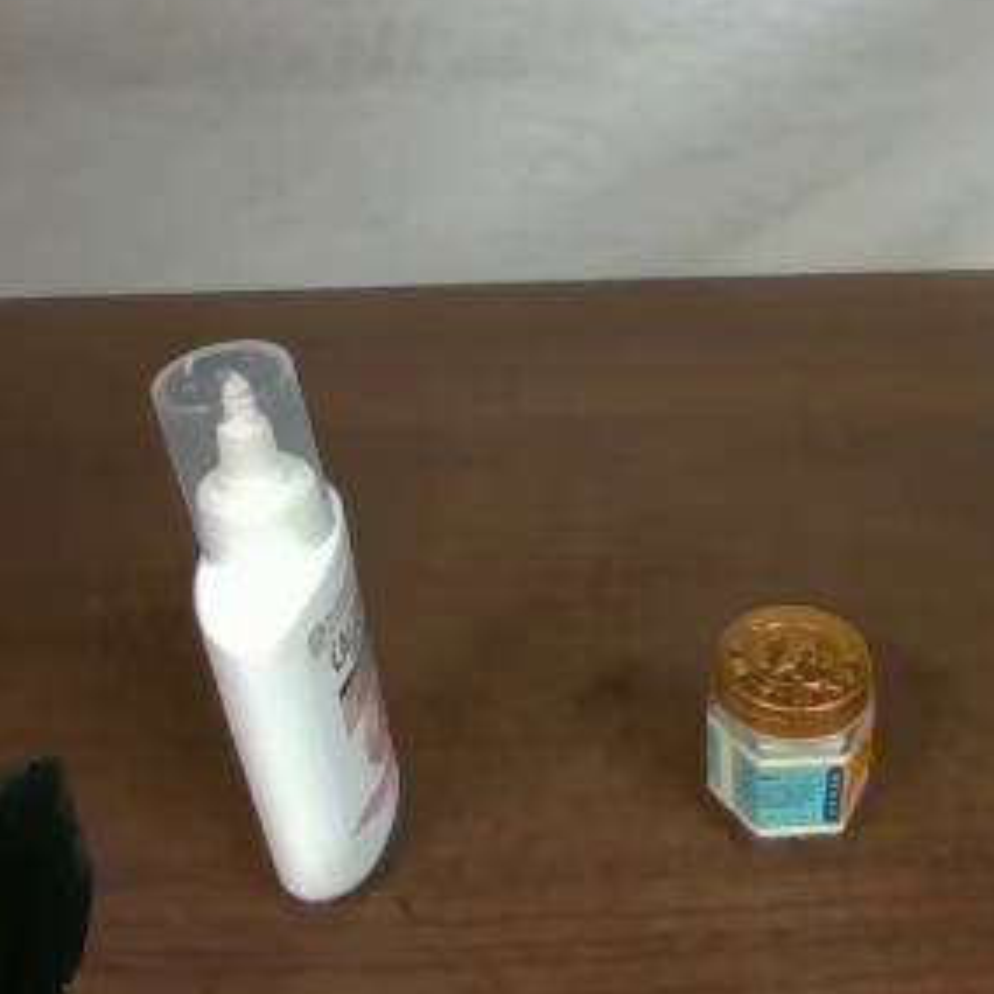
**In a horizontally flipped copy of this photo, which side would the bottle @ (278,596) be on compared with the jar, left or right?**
Right.

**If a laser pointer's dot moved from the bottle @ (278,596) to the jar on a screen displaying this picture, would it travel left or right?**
Right.

